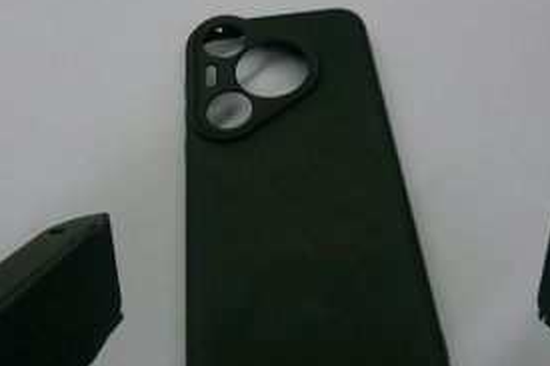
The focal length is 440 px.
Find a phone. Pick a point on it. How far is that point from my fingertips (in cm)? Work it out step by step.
Where the fingertips would meet: pixel (330, 225), depth ~ 11.4 cm
Phone: pixel (301, 227), depth ~ 15.2 cm
Forward = object depth - fingertip depth = 15.2 - 11.4 = 3.8 cm
Right of the fingertips ~ -0.7 cm
Down from the fingertips ~ 0.3 cm
Distance = sqrt(forward**2 + right**2 + down**2) = sqrt(3.8**2 + (-0.7)**2 + 0.3**2) = 3.9 cm
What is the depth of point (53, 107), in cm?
19.2
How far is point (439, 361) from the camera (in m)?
0.131
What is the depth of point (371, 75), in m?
0.181
